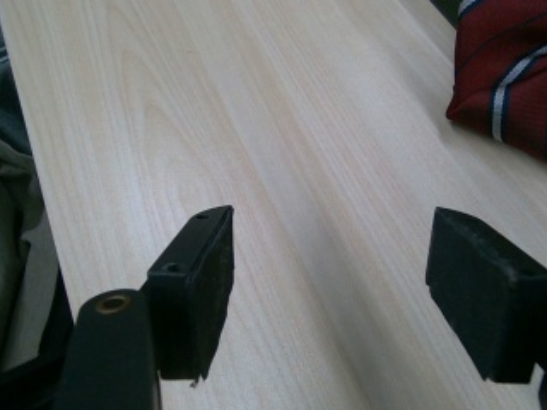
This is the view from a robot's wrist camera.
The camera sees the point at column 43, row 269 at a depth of 26 centimetres.
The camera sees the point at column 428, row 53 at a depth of 18 centimetres.
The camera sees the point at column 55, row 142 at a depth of 21 centimetres.
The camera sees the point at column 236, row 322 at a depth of 16 centimetres.
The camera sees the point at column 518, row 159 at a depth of 16 centimetres.
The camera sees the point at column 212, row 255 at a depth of 8 centimetres.
